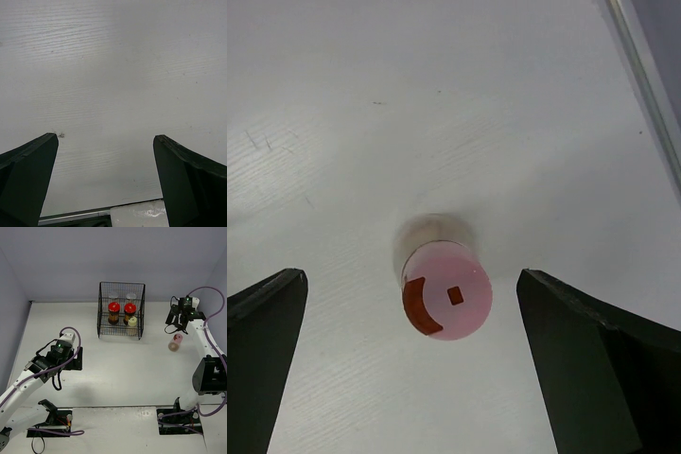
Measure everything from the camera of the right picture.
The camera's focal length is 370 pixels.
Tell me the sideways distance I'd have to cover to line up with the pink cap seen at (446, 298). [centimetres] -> right: 1.9 cm
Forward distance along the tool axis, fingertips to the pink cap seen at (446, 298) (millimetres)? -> about 16 mm
